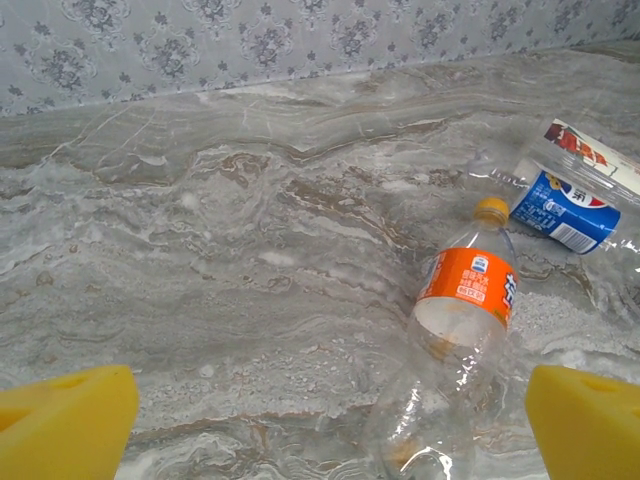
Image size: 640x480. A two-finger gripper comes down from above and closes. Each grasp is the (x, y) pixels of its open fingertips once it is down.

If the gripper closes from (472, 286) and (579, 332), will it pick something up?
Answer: No

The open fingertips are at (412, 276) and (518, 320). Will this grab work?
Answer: Yes

